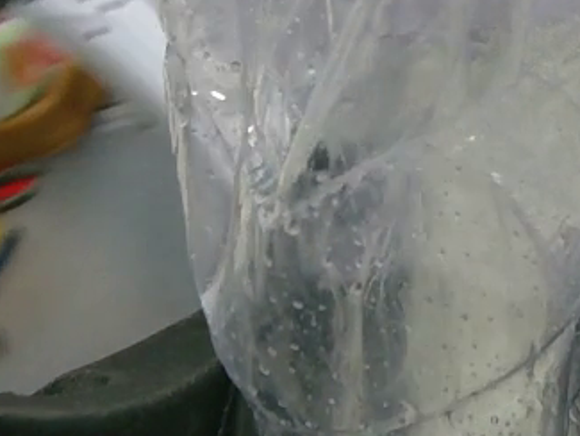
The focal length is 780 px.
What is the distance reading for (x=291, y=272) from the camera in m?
0.09

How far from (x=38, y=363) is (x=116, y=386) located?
0.73 meters

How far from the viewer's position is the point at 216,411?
0.08 m

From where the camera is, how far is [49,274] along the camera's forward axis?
845 mm

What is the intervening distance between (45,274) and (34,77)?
0.726 ft

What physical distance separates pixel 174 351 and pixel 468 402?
0.03m

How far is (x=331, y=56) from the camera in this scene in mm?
81

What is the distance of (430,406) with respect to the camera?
0.285ft

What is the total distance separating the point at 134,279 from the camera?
787 millimetres

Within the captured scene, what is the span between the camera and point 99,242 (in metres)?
0.84

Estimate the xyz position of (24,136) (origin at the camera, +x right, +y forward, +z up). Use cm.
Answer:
(-27.7, 92.8, 9.1)

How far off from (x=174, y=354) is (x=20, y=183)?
35.45 inches

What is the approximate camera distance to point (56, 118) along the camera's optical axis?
0.91 m

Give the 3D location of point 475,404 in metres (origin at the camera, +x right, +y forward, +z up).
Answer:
(0.021, 0.087, -0.021)

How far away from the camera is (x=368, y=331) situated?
0.284ft

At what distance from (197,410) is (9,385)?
2.459 ft

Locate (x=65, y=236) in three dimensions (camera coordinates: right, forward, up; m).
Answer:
(-0.218, 0.870, -0.016)
